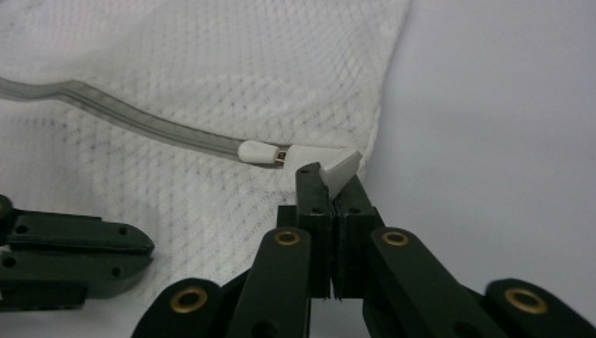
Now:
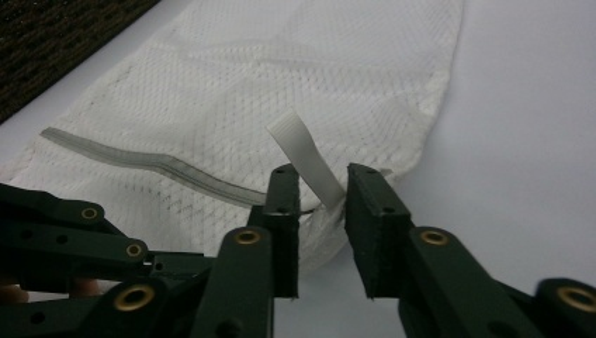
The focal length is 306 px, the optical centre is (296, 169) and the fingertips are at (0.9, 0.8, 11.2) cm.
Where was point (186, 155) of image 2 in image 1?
[100, 81]
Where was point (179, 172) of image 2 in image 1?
[91, 101]
